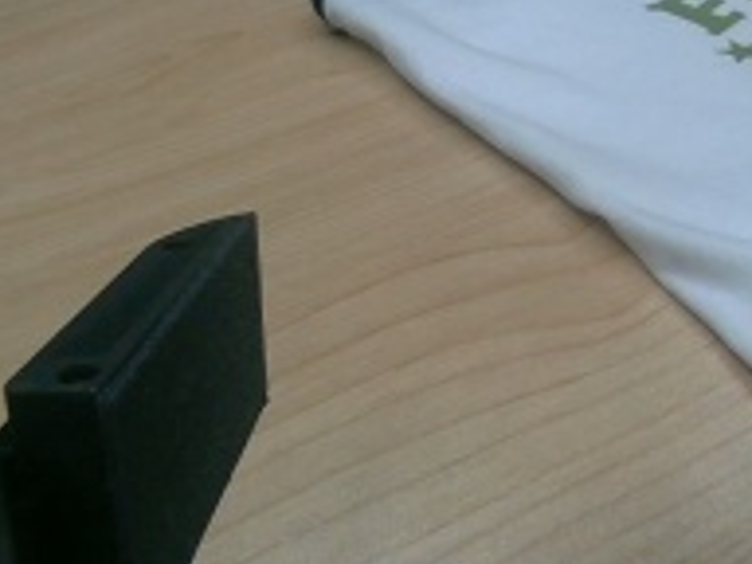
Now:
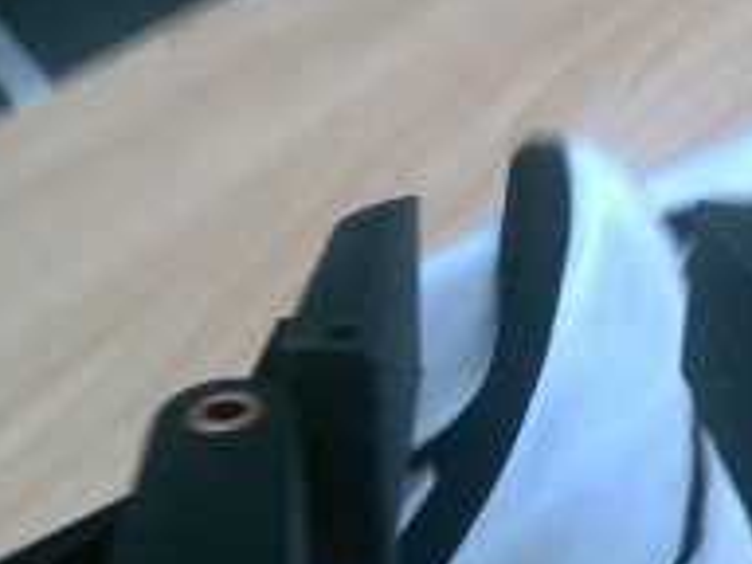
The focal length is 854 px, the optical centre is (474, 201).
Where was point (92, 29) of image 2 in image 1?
hidden
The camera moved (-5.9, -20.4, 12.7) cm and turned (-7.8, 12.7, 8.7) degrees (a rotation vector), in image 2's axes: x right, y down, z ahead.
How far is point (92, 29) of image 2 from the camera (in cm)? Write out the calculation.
In image 1: hidden, so can't triangulate
Depth by eye ≈ 153.9 cm
